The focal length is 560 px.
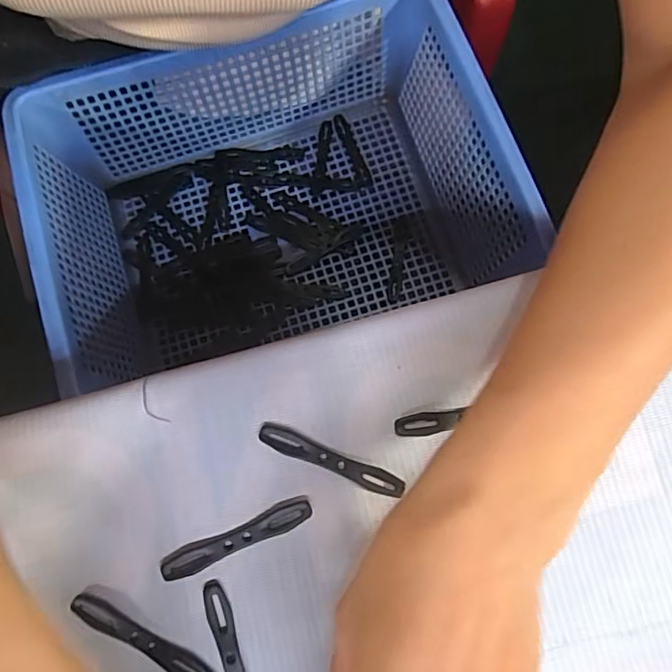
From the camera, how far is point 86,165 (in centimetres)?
42.9

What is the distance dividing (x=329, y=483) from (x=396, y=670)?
92 mm

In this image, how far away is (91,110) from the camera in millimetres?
388

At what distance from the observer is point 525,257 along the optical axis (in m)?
0.353

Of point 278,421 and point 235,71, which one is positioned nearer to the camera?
point 278,421

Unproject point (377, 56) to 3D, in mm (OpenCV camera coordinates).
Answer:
(30, -211, 423)

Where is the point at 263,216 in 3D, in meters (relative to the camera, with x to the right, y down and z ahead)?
(-0.060, -0.097, 0.448)

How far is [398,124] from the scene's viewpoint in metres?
0.463

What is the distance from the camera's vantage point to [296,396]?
0.847 ft

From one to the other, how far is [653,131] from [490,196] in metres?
0.166

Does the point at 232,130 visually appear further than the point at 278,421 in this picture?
Yes

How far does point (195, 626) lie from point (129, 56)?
1.122ft

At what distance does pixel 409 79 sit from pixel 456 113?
0.067 meters

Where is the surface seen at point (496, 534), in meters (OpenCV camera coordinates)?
(0.050, 0.063, 0.178)

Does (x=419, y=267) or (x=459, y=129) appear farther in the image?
(x=419, y=267)

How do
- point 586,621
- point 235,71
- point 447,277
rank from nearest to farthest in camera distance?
point 586,621 → point 235,71 → point 447,277

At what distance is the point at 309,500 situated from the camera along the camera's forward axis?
0.821 feet

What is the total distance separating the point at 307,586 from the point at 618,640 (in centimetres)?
13.9

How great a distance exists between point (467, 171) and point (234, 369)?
234mm

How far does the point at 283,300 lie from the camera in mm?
430

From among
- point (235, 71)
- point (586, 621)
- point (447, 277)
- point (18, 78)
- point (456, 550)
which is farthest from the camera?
point (447, 277)

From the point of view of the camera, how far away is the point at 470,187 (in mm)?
397

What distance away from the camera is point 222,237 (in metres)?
0.444
